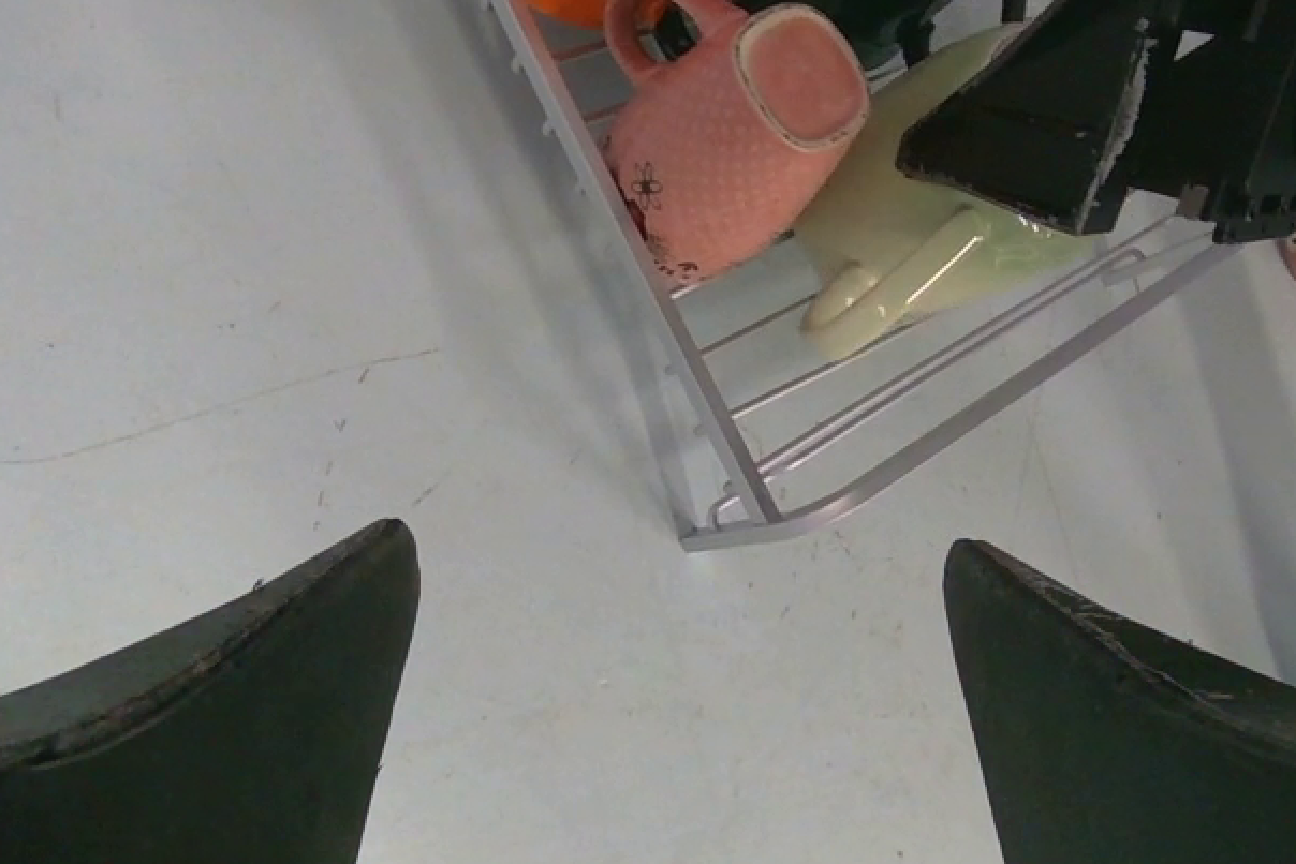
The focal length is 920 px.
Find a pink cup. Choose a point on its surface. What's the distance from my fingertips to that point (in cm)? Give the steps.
Where the fingertips would meet: at (675, 559), depth ≈ 14.9 cm
Pink cup: at (739, 123), depth ≈ 26.1 cm
Ahead = object depth - fingertip depth = 26.1 - 14.9 = 11.2 cm
Right of the fingertips ≈ 1.7 cm
Down from the fingertips ≈ -11.0 cm
Distance = sqrt(ahead^2 + right^2 + down^2) = sqrt(11.2^2 + 1.7^2 + (-11.0)^2) = 15.8 cm
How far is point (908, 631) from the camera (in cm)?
41.8
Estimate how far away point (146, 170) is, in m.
0.306
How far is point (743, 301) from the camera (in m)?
0.401
